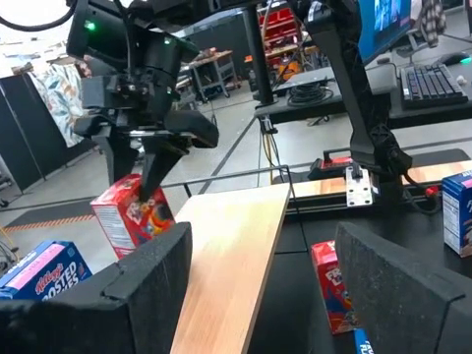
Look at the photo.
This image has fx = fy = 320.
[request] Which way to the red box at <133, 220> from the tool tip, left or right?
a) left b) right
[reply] a
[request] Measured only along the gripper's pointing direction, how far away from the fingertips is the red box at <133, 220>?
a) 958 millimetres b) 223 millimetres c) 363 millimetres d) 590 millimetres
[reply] b
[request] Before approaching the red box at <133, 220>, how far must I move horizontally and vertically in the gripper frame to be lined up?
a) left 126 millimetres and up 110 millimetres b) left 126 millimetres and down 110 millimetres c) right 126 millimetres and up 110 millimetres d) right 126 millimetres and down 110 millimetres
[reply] b
